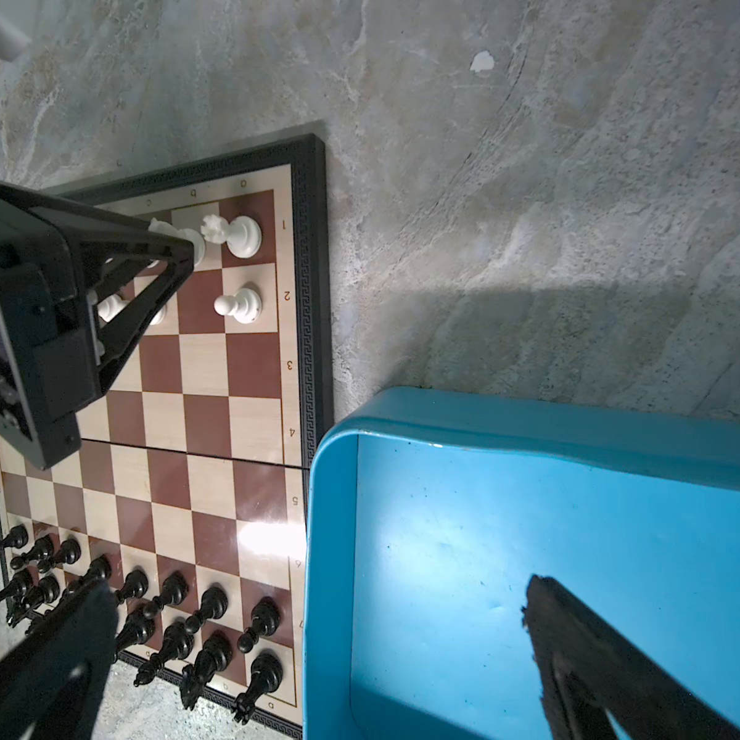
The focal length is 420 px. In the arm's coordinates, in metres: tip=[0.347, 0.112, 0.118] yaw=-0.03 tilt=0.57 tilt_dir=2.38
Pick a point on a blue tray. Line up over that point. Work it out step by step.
Blue tray: at (715, 533)
Where the gripper would land: (415, 459)
Error right in the image ≈ 0.107 m
Error up in the image ≈ -0.012 m
Image right, in the arm's axes = (cos(yaw), sin(yaw)) = (cos(-0.03), sin(-0.03)) = (1.000, -0.030)
Image up, in the arm's axes = (-sin(yaw), cos(yaw)) = (0.030, 1.000)
Move = error right · image right + error up · image up = 0.107 · (1.000, -0.030) + (-0.012) · (0.030, 1.000) = (0.107, -0.015) m
Target = tip + move = (0.347, 0.112) + (0.107, -0.015) = (0.454, 0.097) m
Distance to move = √(0.107² + (-0.015)²) = 0.108 m
Lined up to begin with (within 0.02 m)? 0.108 ≥ 0.02, so no
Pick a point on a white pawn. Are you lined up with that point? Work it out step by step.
White pawn: at (242, 232)
Where the gripper would land: (415, 459)
Error right in the image ≈ -0.077 m
Error up in the image ≈ 0.098 m
Image right, in the arm's axes = (cos(yaw), sin(yaw)) = (cos(-0.03), sin(-0.03)) = (1.000, -0.030)
Image up, in the arm's axes = (-sin(yaw), cos(yaw)) = (0.030, 1.000)
Move = error right · image right + error up · image up = -0.077 · (1.000, -0.030) + 0.098 · (0.030, 1.000) = (-0.074, 0.100) m
Target = tip + move = (0.347, 0.112) + (-0.074, 0.100) = (0.273, 0.212) m
Distance to move = √((-0.074)² + 0.100²) = 0.124 m
Lined up (within 0.02 m)? 0.124 ≥ 0.02, so no
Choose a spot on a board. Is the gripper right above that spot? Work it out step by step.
Board: at (180, 489)
Where the gripper would land: (415, 459)
Error right in the image ≈ -0.131 m
Error up in the image ≈ -0.031 m
Image right, in the arm's axes = (cos(yaw), sin(yaw)) = (cos(-0.03), sin(-0.03)) = (1.000, -0.030)
Image up, in the arm's axes = (-sin(yaw), cos(yaw)) = (0.030, 1.000)
Move = error right · image right + error up · image up = -0.131 · (1.000, -0.030) + (-0.031) · (0.030, 1.000) = (-0.132, -0.027) m
Target = tip + move = (0.347, 0.112) + (-0.132, -0.027) = (0.215, 0.085) m
Distance to move = √((-0.132)² + (-0.027)²) = 0.135 m
Lined up (within 0.02 m)? 0.135 ≥ 0.02, so no
